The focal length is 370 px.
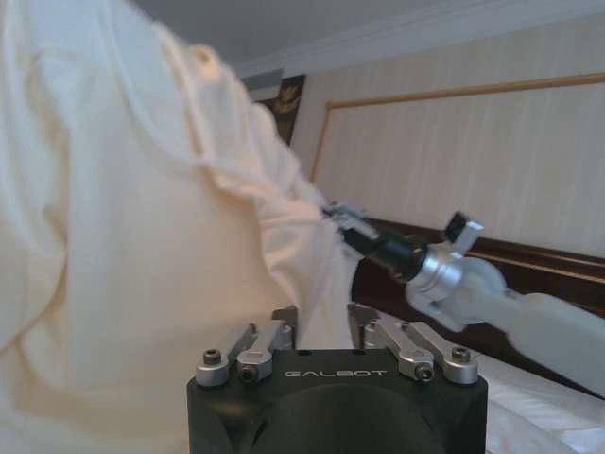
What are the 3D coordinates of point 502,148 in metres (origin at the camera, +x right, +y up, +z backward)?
(0.928, 0.392, -1.738)

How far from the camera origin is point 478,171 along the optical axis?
5.898 ft

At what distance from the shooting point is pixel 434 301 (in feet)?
1.727

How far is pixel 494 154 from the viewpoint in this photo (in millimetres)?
1755

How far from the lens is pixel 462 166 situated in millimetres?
1853

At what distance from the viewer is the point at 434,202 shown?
1.938 meters

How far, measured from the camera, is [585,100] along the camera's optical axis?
60.21 inches

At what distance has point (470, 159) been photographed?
182.7cm

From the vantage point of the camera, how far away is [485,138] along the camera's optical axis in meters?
1.789

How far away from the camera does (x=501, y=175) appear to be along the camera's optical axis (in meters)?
1.727
